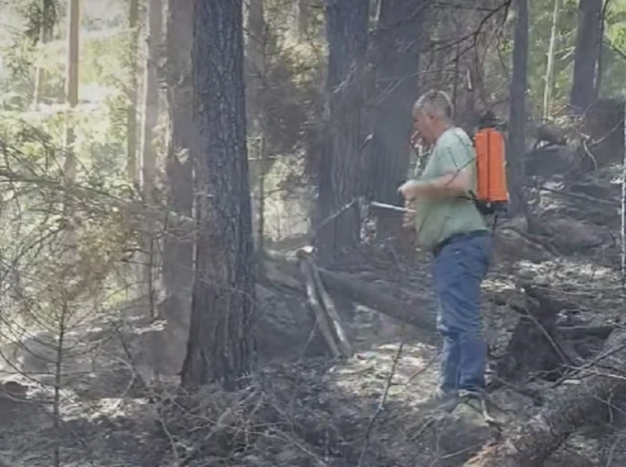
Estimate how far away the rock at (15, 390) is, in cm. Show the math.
Edges: (0, 387), (27, 389)
Physical span ≈ 20.2 cm
Span in pixels = √((27 - 0)² + (389 - 387)²) = 27 px
Focal length ≈ 940 px
Distance from the camera = focal length × physical span / span in pixels = 940 × 20.2 / 27 = 703.3 cm
